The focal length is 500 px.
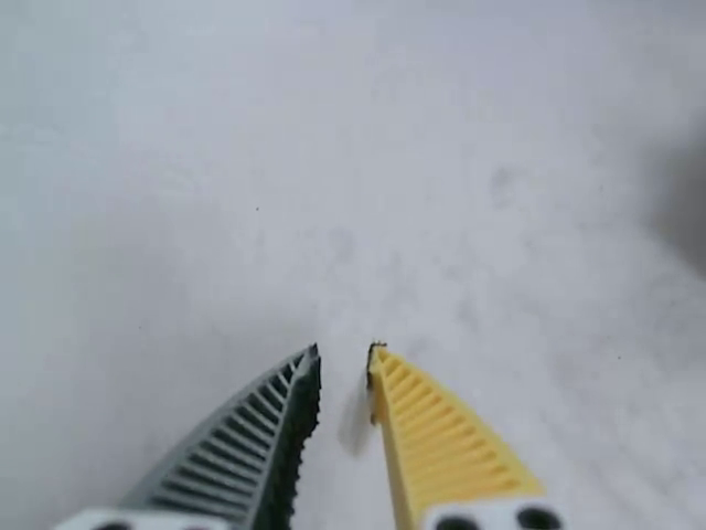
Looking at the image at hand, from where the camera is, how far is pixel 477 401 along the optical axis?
0.17 m

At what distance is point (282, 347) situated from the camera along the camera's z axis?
186 millimetres

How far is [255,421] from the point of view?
0.335ft

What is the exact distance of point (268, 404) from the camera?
10.8 cm

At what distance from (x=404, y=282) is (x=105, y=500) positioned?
0.419ft

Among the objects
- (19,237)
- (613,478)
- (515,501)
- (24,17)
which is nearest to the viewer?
(515,501)

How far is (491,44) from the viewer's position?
0.26 meters

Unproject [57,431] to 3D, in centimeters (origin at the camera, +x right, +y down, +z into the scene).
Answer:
(-10.5, 5.8, 17.6)

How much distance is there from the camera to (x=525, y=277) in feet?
0.63

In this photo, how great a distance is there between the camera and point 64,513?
163mm

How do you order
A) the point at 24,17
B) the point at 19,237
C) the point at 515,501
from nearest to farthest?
the point at 515,501 → the point at 19,237 → the point at 24,17

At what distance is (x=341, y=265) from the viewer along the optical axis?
20.1cm

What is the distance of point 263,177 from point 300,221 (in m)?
0.03

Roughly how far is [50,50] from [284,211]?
0.602ft

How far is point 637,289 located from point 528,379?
5.6 centimetres

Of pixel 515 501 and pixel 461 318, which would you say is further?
pixel 461 318

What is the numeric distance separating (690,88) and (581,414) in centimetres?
17.4

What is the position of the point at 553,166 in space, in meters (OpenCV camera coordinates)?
(0.087, -0.044, 0.219)

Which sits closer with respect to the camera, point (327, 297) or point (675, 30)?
point (327, 297)

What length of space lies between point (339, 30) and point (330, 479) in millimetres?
227

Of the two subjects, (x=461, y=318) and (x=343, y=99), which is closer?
(x=461, y=318)

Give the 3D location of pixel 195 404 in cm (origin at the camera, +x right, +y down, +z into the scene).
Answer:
(-5.6, 4.9, 17.7)

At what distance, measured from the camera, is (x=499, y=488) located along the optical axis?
0.283 feet
